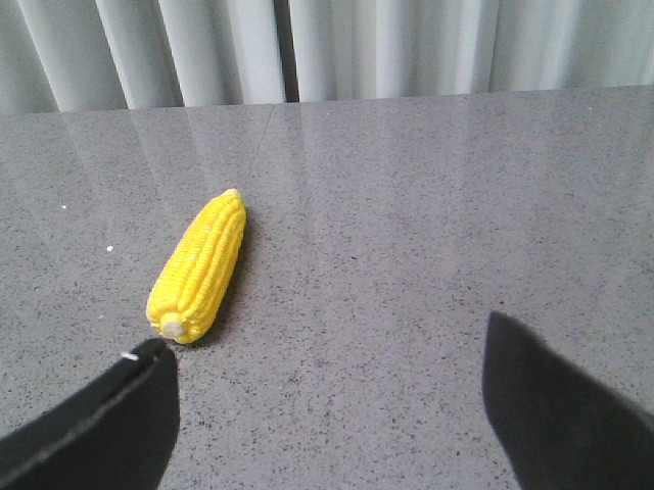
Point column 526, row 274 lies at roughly 41.0 centimetres from the camera.
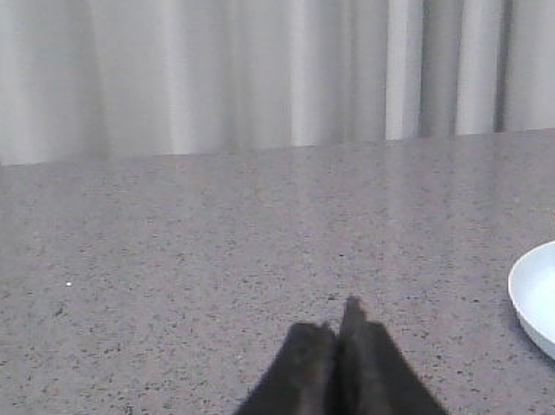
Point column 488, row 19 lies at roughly 78.1 centimetres from the camera.
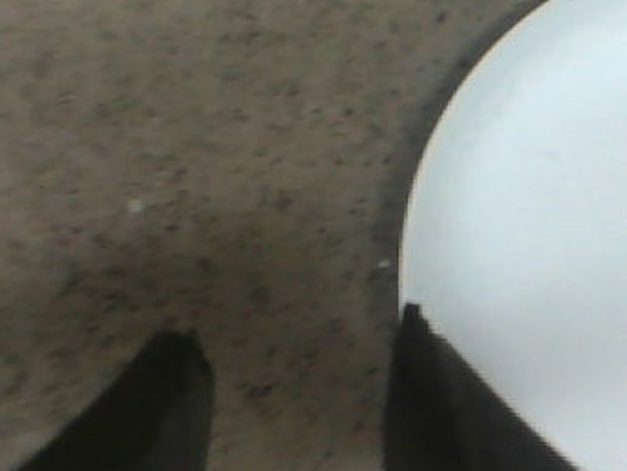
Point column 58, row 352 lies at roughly 21.5 centimetres from the camera.
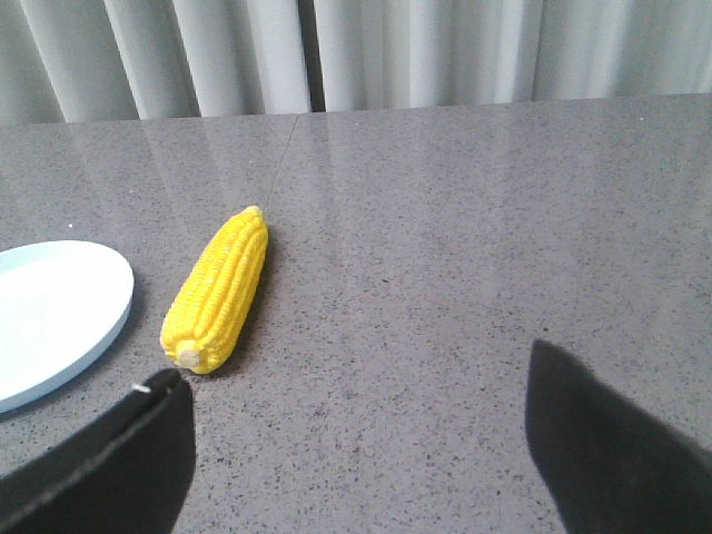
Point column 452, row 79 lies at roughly 73.6 centimetres from the camera.
